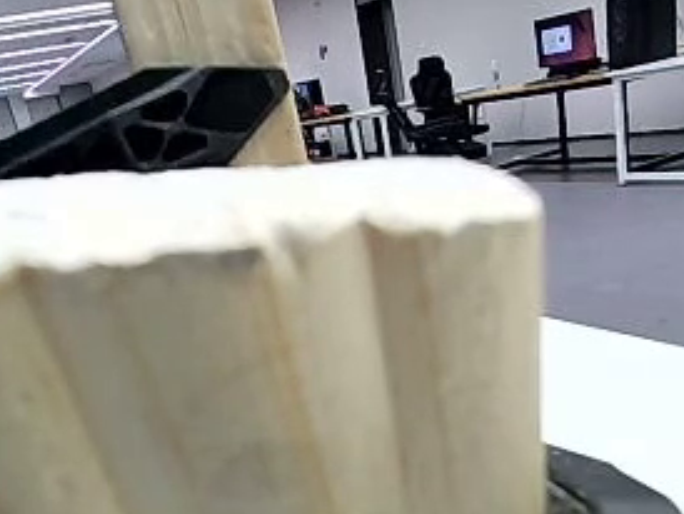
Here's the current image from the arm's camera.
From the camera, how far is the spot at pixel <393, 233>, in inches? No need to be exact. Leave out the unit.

2

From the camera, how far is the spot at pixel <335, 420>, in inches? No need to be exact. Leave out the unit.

2

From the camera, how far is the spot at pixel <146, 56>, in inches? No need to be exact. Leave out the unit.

7

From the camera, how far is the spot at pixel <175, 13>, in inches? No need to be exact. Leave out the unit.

7

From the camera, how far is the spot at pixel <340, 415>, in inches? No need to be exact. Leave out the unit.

2

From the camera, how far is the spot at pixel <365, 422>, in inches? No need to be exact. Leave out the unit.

2

